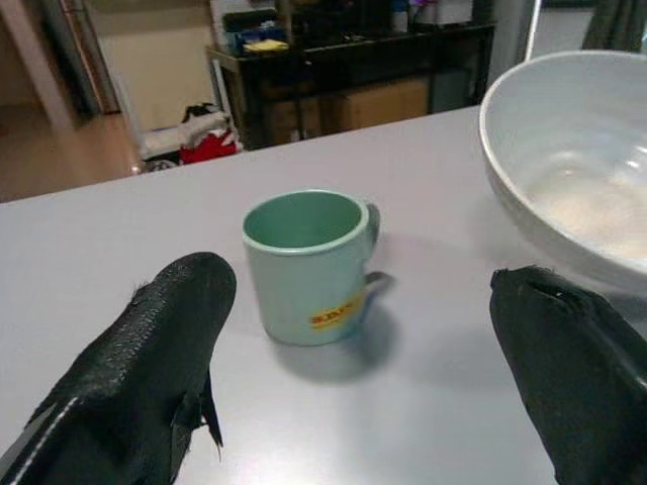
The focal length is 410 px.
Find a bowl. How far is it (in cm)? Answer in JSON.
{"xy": [562, 121], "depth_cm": 24.9}
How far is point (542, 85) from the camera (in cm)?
23.7
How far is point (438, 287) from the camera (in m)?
0.316
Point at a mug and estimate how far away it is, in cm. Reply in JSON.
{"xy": [299, 293], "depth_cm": 24.1}
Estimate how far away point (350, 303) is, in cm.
26.1
